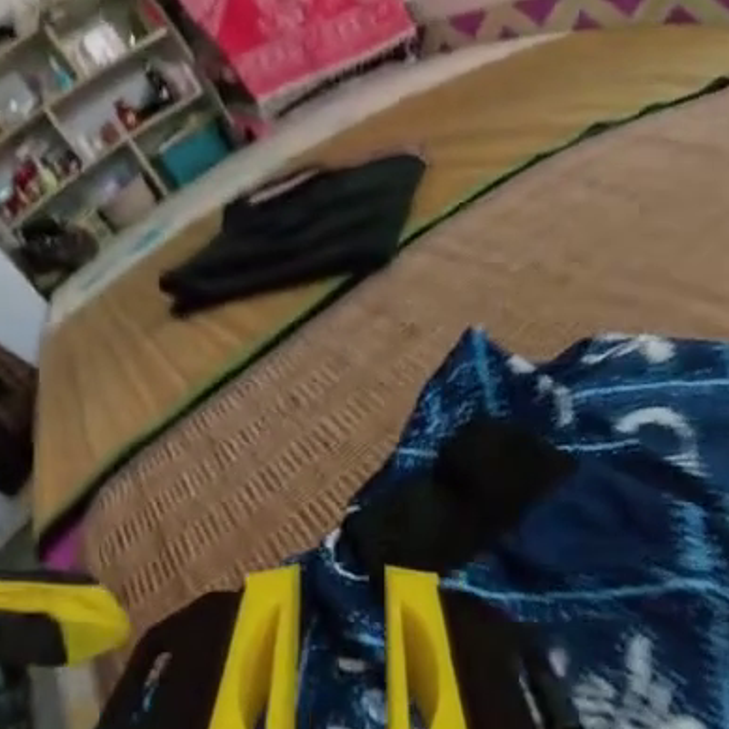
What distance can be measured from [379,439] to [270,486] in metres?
0.08

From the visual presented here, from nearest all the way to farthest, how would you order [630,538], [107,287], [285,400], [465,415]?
[630,538] → [465,415] → [285,400] → [107,287]

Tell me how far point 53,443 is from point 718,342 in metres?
0.68

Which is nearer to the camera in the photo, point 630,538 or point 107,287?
point 630,538

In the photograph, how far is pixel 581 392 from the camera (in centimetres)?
27.5

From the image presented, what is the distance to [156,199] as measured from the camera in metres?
2.44

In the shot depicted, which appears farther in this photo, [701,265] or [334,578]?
[701,265]

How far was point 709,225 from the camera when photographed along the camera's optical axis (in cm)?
39.2

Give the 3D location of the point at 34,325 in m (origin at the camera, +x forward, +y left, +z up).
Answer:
(1.926, 1.275, 0.246)

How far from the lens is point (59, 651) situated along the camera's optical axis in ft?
0.58

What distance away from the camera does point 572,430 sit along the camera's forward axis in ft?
0.84

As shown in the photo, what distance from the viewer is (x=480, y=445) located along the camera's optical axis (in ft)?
0.85

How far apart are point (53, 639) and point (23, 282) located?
2.12 m

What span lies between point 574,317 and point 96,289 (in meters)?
1.27

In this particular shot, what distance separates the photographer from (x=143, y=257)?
4.201 ft

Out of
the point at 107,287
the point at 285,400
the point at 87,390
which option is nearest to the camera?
the point at 285,400

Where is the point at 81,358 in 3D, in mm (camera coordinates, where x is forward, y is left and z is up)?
(825, 459, 37)

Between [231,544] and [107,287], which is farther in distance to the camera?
[107,287]

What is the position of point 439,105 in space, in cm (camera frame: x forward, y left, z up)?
(115.7, -16.0, 57.9)

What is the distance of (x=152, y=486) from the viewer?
411 mm

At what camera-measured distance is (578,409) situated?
0.27m

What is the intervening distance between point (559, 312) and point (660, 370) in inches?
4.22

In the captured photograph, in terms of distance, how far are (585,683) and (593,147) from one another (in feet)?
2.04
